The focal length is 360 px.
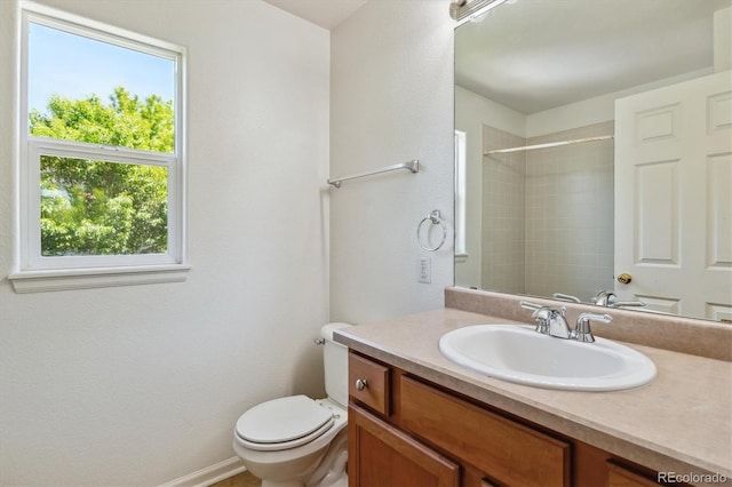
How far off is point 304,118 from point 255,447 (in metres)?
1.68

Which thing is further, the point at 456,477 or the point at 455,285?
the point at 455,285

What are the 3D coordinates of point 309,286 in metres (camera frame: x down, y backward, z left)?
(0.26, -2.13, 0.34)

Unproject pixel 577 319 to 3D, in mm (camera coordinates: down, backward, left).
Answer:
(228, -1070, -631)

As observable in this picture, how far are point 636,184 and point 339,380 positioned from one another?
1.47 m

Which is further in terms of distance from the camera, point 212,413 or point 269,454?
point 212,413

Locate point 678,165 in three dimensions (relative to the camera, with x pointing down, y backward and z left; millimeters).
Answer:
(-210, -960, -839)

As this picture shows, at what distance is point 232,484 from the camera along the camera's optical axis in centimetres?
175

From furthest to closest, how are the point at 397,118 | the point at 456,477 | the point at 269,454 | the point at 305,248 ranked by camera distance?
the point at 305,248 → the point at 397,118 → the point at 269,454 → the point at 456,477

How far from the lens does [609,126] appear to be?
1.10 metres

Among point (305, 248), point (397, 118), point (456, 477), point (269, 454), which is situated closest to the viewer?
point (456, 477)

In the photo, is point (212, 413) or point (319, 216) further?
point (319, 216)

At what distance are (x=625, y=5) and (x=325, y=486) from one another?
82.6 inches

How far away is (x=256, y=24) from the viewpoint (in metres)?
1.90

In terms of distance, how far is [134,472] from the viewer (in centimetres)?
157

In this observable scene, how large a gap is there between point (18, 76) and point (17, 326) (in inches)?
37.0

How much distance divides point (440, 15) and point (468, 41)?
7.7 inches

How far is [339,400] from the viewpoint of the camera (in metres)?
1.81

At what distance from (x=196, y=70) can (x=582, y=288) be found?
1880 mm

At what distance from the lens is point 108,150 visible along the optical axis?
1.56m

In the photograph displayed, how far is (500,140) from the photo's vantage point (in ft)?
4.62

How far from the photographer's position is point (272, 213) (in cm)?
197

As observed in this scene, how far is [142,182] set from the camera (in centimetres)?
166
